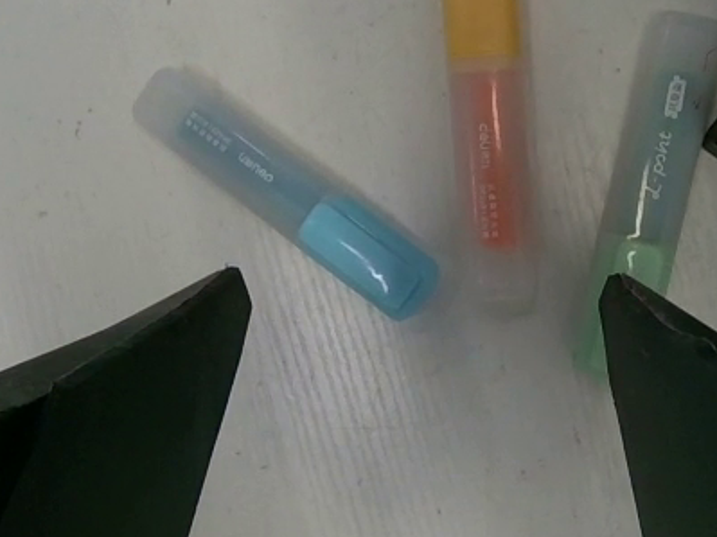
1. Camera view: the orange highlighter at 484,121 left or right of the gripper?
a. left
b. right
b. right
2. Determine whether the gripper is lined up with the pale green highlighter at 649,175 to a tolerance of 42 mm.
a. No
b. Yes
a. No
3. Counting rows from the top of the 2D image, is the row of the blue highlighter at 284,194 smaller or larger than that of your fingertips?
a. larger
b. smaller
b. smaller
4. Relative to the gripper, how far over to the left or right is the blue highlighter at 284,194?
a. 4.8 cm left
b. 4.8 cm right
a. 4.8 cm left
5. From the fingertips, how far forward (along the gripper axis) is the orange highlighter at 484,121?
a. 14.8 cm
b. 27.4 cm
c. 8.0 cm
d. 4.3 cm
c. 8.0 cm
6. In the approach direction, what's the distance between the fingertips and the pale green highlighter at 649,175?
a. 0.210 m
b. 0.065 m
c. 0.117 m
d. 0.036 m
b. 0.065 m
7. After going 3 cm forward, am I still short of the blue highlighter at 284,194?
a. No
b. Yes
b. Yes
